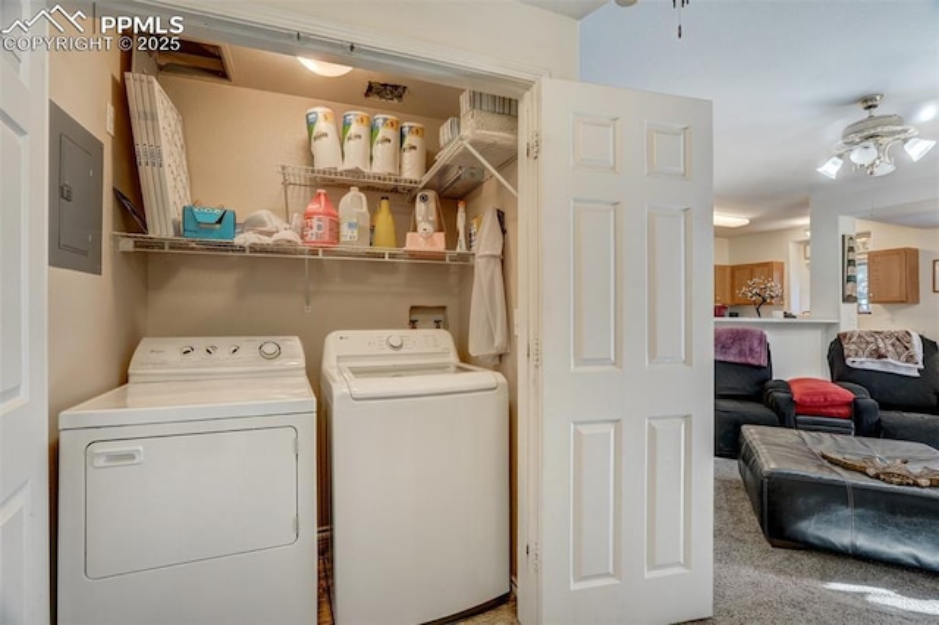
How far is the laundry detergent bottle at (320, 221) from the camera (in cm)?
208.4
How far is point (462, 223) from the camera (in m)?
2.363
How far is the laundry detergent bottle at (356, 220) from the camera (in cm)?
223.0
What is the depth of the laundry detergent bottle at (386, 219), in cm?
231.1
